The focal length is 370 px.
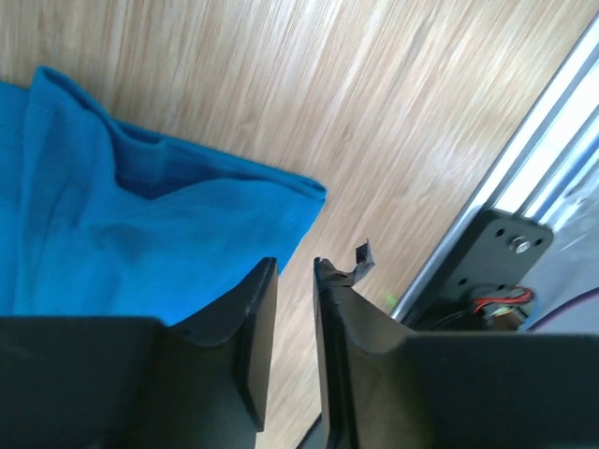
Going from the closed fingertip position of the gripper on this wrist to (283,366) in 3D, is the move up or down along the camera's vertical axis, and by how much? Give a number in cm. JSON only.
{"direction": "down", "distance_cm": 7.9}

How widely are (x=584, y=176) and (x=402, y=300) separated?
0.137 meters

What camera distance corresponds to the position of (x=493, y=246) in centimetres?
22.9

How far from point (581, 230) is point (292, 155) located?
22.6 cm

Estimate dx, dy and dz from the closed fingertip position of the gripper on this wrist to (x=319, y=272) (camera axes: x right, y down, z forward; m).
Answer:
(0.009, -0.001, -0.020)

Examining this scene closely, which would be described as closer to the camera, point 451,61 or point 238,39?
point 238,39

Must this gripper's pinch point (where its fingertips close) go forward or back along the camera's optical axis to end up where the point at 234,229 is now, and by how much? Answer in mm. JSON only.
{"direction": "forward", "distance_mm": 21}

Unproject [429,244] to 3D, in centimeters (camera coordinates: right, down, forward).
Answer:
(7.8, 1.3, 22.3)

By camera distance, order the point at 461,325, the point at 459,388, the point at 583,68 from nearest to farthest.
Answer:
1. the point at 459,388
2. the point at 583,68
3. the point at 461,325

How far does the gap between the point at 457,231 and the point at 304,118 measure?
12.7 cm

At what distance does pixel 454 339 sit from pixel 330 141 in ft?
0.455

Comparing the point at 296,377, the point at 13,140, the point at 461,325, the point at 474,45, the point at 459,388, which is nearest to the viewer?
the point at 459,388

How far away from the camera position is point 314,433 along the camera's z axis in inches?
12.36

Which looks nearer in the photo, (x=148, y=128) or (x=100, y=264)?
(x=148, y=128)

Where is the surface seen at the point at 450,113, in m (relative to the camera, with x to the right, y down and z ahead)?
(0.072, -0.053, 0.174)

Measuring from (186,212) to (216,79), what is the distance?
57mm

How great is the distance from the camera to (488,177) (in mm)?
206

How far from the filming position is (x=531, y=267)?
255 mm

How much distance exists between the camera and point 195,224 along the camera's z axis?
0.534 ft

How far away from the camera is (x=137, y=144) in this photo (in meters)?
0.135

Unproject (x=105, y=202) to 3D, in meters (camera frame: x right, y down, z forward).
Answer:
(-0.076, -0.008, 0.141)

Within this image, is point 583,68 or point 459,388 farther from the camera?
point 583,68

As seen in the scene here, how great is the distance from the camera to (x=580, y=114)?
0.199m

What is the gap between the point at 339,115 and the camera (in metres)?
0.158

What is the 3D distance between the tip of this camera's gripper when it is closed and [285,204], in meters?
0.035

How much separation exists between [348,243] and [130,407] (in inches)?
6.80

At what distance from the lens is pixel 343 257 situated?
0.681 feet
